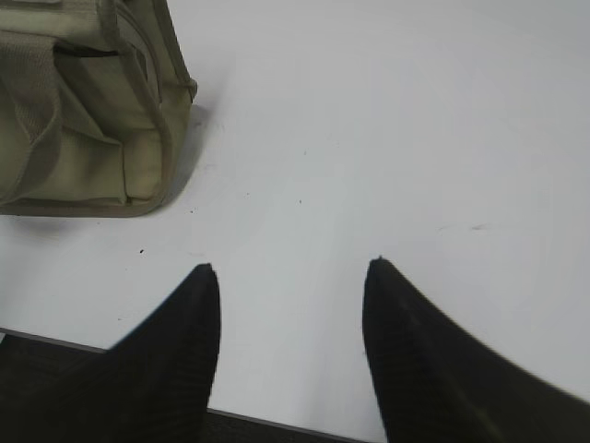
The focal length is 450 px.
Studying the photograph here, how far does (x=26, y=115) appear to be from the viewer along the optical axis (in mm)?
306

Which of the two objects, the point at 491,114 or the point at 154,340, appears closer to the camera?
the point at 154,340

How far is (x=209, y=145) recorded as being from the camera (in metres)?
0.452

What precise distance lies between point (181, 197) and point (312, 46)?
9.93 inches

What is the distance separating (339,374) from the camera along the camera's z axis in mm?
320

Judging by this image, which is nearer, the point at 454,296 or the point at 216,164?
the point at 454,296

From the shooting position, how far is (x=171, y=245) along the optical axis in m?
0.385

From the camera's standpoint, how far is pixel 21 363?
1.180 ft

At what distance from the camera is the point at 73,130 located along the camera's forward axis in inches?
14.05

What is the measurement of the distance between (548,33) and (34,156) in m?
0.553

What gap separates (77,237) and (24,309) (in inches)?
2.73

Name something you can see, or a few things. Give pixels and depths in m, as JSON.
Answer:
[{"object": "bag", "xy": [83, 120], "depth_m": 0.342}]

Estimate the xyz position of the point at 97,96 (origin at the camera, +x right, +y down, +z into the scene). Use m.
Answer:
(-0.144, -0.078, 0.328)

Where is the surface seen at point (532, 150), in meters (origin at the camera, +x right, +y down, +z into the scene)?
(0.222, -0.051, 0.431)

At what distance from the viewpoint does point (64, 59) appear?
0.944 ft

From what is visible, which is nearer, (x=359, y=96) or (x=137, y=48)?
(x=137, y=48)

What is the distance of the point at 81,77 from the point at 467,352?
12.22 inches

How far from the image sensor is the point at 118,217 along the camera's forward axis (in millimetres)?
403
